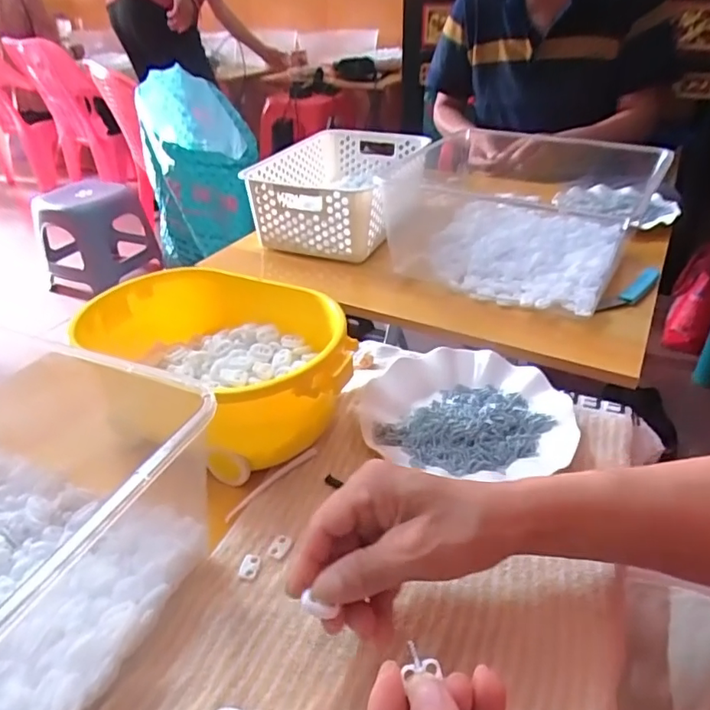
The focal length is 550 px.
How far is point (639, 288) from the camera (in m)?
0.704
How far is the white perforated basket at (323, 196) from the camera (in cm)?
89.0
